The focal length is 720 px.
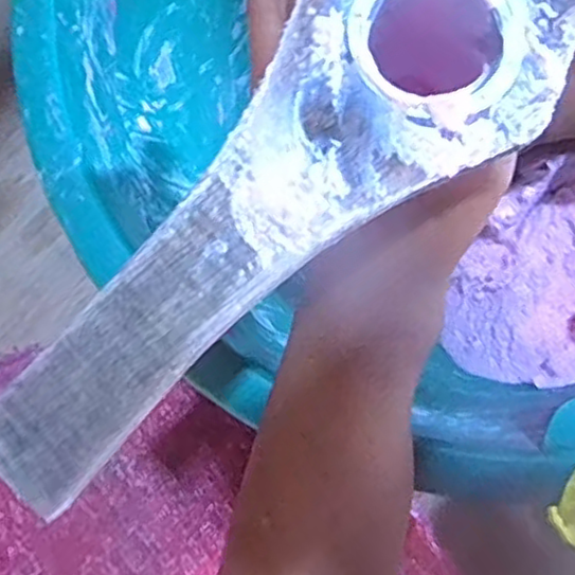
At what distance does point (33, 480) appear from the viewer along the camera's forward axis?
0.176 meters

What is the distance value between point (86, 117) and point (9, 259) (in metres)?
0.194

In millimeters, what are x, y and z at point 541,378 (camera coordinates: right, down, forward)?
(141, 49, 402)

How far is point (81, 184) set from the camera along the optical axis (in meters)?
0.320

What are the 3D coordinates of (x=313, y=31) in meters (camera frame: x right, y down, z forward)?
(0.007, -0.066, 0.178)

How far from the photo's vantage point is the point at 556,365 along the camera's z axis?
0.396 meters

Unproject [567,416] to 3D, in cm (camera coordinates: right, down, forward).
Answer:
(11.2, 5.1, 29.2)

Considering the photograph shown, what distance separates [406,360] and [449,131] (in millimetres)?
99

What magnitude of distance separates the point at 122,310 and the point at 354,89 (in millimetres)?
79

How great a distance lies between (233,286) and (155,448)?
1.062ft

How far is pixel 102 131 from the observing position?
374mm

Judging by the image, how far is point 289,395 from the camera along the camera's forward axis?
26.9cm

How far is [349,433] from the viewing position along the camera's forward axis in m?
0.255

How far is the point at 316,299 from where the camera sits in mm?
266

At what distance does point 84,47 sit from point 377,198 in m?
0.254

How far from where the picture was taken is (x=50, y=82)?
32.5 cm

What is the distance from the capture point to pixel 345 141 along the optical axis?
0.177 m

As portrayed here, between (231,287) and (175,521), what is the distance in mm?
332
